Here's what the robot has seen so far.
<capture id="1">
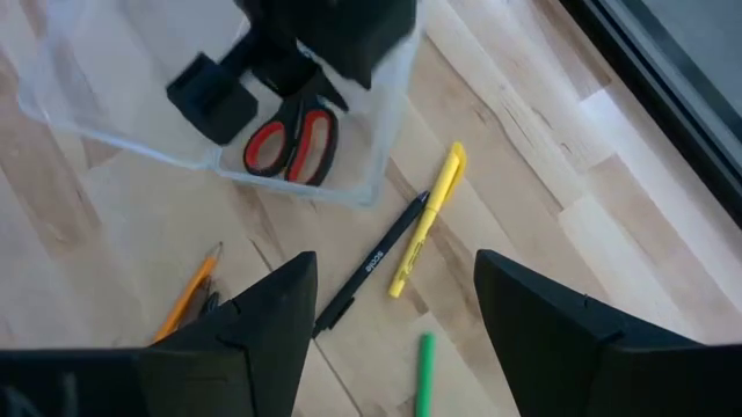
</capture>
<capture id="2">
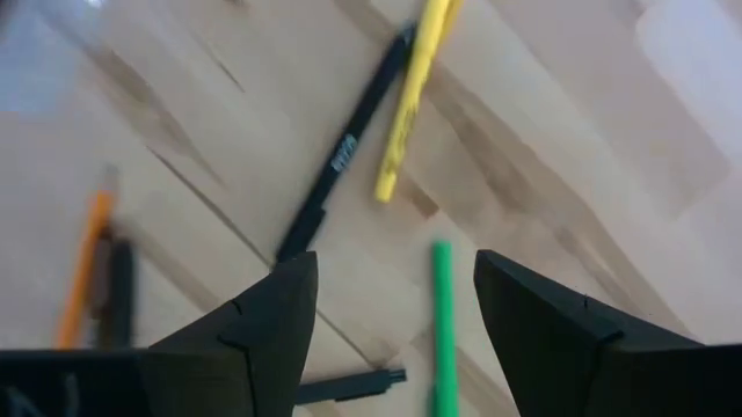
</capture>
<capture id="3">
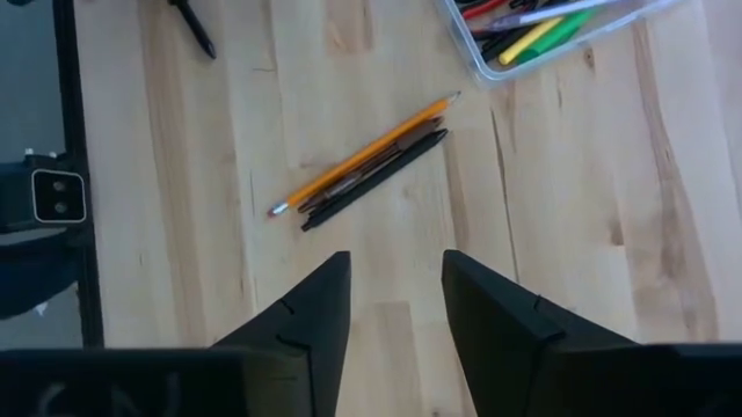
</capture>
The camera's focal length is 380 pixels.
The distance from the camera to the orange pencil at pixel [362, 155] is 12.5 in.
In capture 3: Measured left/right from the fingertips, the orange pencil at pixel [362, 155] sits 0.6 in left.
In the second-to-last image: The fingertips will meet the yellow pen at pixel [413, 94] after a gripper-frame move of 0.5 in right, 1.7 in up and 3.9 in forward.
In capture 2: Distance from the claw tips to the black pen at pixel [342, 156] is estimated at 3.8 in.
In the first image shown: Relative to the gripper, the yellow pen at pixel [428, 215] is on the right.
